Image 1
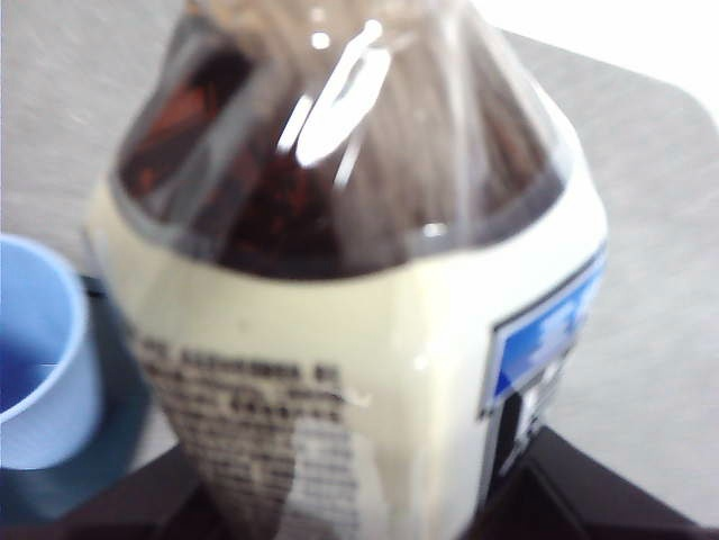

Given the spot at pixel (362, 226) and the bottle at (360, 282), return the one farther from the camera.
The spot at pixel (362, 226)
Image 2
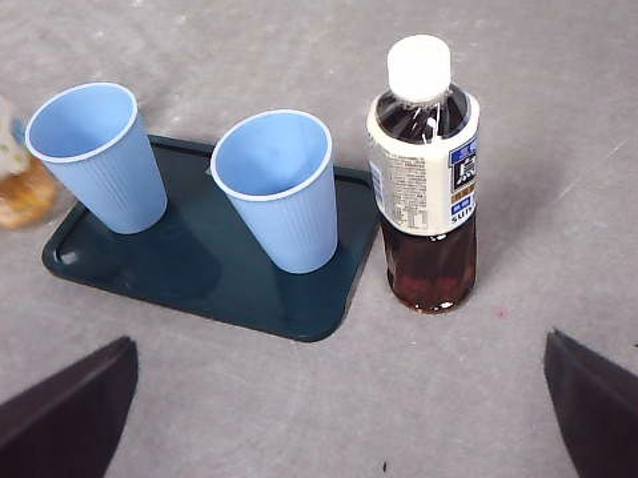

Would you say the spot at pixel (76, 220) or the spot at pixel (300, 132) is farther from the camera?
The spot at pixel (76, 220)
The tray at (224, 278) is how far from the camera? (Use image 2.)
About 18.7 in
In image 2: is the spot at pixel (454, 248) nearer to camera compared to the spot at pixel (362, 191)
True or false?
True
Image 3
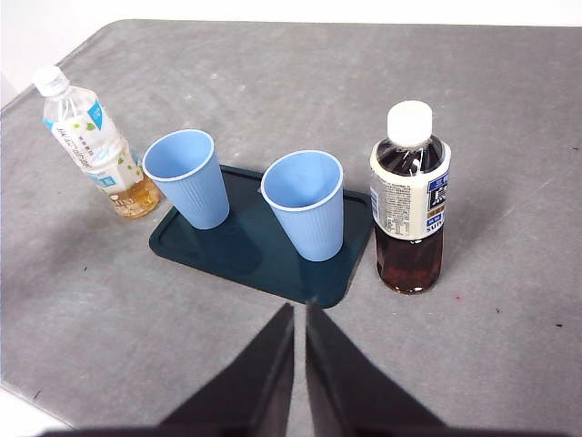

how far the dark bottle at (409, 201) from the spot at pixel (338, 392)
About 10.1 in
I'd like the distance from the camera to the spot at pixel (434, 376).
About 14.6 in
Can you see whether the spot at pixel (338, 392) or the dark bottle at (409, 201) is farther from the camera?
The dark bottle at (409, 201)
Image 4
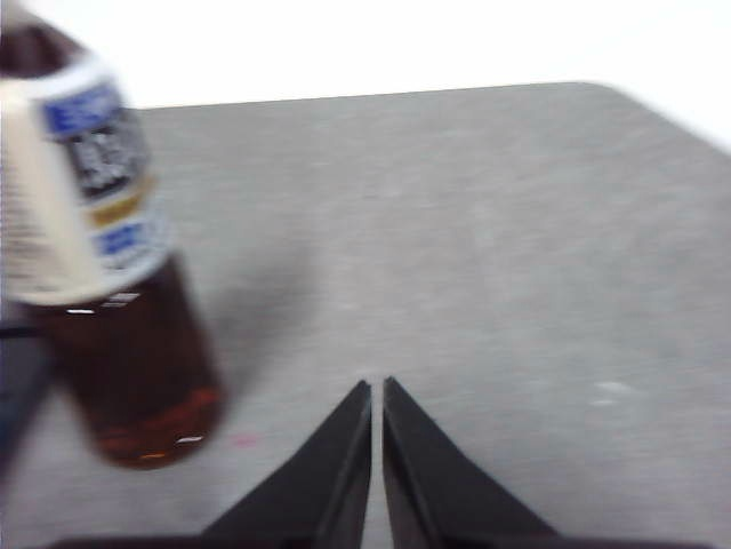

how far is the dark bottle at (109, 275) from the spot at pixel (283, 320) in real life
About 5.6 in
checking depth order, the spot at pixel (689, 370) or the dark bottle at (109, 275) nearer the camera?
The dark bottle at (109, 275)
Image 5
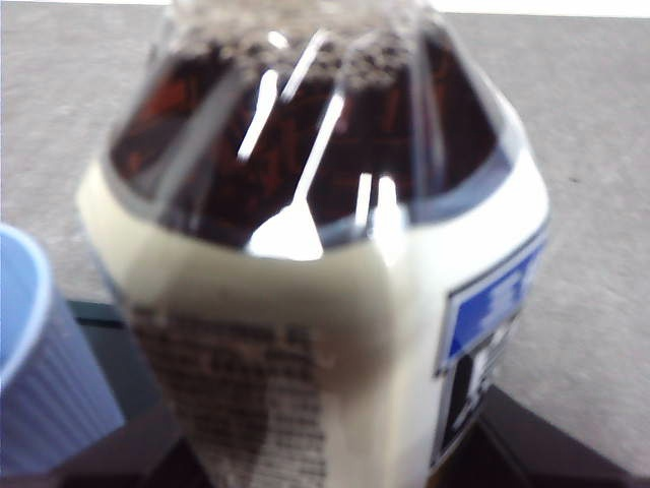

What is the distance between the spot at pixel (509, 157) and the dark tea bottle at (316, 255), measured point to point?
About 9.3 in
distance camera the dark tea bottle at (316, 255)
About 1.9 in
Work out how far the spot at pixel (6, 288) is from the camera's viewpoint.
About 5.8 in
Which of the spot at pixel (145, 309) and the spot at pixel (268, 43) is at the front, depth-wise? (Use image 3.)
The spot at pixel (145, 309)
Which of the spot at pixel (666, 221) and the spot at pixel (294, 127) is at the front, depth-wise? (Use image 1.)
The spot at pixel (294, 127)
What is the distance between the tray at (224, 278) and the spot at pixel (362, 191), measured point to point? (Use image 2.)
About 5.3 in
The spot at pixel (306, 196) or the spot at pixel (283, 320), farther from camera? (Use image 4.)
The spot at pixel (306, 196)
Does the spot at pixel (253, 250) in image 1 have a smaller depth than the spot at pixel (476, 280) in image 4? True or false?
True
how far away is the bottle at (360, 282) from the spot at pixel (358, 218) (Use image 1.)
About 2.3 in
